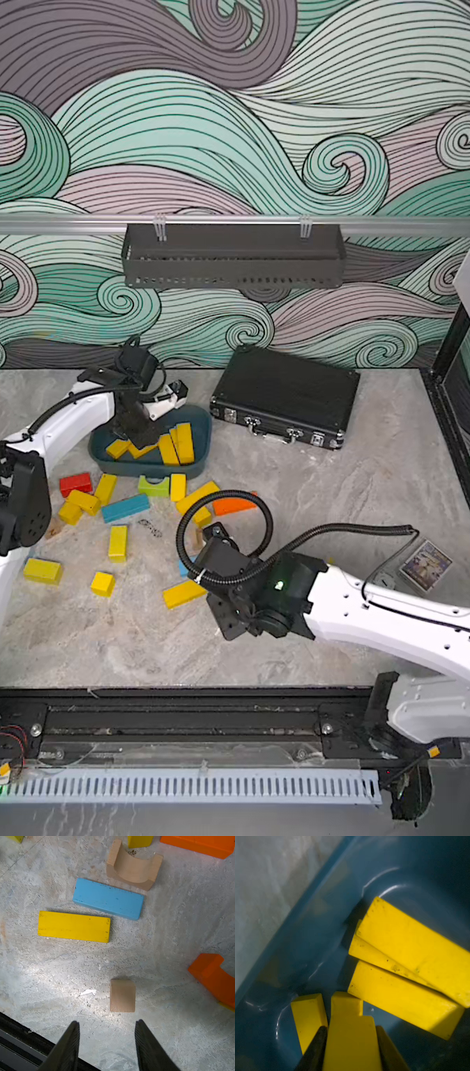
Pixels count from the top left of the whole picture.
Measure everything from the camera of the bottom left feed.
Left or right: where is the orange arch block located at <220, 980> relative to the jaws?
right

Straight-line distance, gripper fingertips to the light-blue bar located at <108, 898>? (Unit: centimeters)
about 13.4 centimeters

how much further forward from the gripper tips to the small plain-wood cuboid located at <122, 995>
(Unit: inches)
about 2.2 inches

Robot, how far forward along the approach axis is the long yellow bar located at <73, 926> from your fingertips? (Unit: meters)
about 0.102 meters

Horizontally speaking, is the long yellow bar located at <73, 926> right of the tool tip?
no

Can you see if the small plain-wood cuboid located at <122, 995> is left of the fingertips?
no

